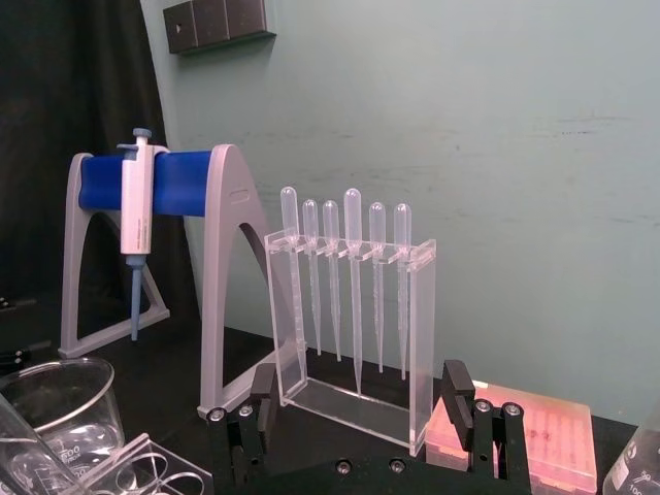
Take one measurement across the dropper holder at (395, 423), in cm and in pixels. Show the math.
Real span ≈ 15.9 cm
Edges: (275, 340), (434, 345)
Span in the image = sqrt((434 - 275)^2 + (345 - 340)^2) = 159 px
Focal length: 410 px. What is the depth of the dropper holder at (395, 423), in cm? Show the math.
Depth = focal length * real span / span in the image = 410 * 15.9 / 159 = 41.0 cm
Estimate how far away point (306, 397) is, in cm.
43.6
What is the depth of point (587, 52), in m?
0.548
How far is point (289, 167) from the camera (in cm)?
85.1
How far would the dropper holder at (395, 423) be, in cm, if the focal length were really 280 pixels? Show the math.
Depth = focal length * real span / span in the image = 280 * 15.9 / 159 = 28.0 cm
